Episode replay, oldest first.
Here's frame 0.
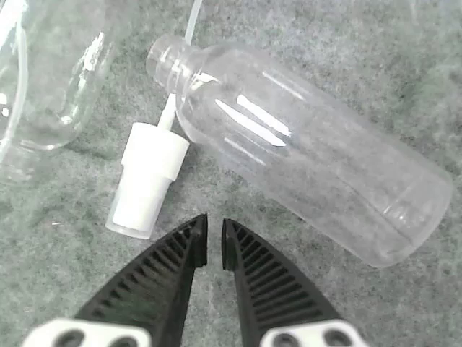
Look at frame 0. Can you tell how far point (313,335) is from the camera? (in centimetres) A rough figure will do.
7 centimetres
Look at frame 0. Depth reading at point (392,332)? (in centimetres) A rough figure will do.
14 centimetres
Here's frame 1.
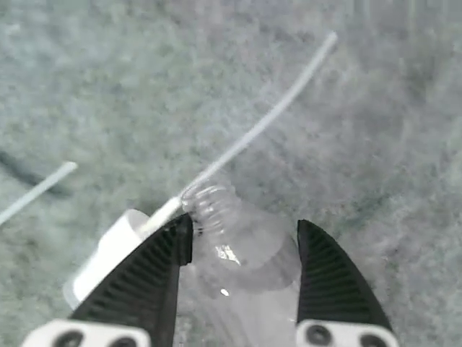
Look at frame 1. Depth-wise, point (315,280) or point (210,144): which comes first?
point (315,280)
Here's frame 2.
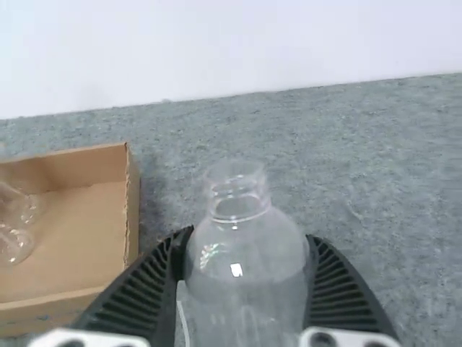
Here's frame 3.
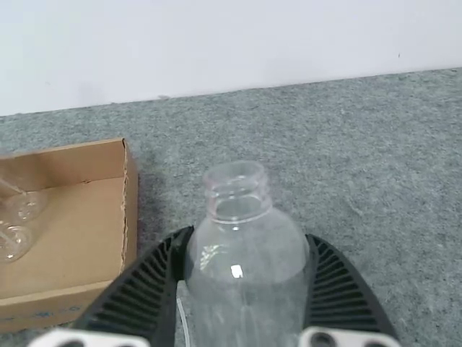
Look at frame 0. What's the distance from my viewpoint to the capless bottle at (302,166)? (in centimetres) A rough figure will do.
14 centimetres
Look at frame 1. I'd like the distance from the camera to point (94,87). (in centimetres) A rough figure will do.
13 centimetres
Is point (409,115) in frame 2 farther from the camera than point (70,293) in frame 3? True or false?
true
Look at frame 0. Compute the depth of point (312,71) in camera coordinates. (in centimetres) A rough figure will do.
15 centimetres
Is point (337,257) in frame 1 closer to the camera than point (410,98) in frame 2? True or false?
true
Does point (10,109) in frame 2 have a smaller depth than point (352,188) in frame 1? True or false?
false
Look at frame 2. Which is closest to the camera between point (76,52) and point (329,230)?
point (329,230)
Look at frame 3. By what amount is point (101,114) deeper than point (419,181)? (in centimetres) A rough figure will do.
9 centimetres
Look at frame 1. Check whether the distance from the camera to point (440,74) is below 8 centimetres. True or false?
false
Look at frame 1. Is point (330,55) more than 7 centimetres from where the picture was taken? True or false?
true
